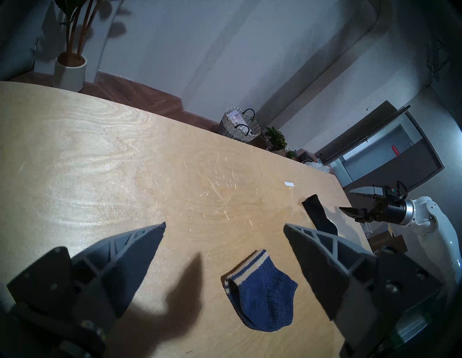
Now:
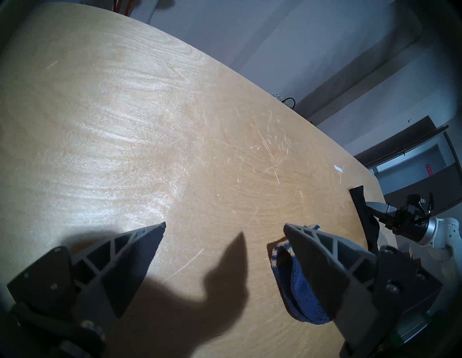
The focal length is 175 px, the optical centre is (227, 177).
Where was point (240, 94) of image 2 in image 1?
[187, 146]
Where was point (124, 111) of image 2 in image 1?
[88, 199]
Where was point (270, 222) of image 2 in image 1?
[222, 258]
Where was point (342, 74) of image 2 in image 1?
[296, 78]
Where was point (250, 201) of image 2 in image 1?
[203, 245]
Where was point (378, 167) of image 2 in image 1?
[343, 157]
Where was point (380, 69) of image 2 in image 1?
[332, 67]
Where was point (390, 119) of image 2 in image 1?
[347, 112]
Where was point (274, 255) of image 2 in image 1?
[226, 285]
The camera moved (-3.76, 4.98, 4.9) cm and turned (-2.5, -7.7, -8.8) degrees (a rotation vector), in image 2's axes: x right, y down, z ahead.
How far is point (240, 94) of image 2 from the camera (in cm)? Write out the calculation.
Match in image 1: (187, 146)
Lens distortion: small
Without the rotation = (187, 146) rotated by (2.5, 7.7, 8.8) degrees = (217, 135)
Disparity in y = 135 - 94 = 41 px
Pixels from centre = 135 - 177 = -42 px
Depth = (focal length * move down - pixels from centre * move ahead) / disparity = (175 * 4.98 - (-42) * 4.9) / 41 = (871.5 - (-205.8)) / 41 = 1077.3 / 41 = 26.3 cm
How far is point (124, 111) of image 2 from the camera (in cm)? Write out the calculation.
Match in image 1: (88, 199)
Lens distortion: too large to triangulate
Estimated depth: about 13.8 cm
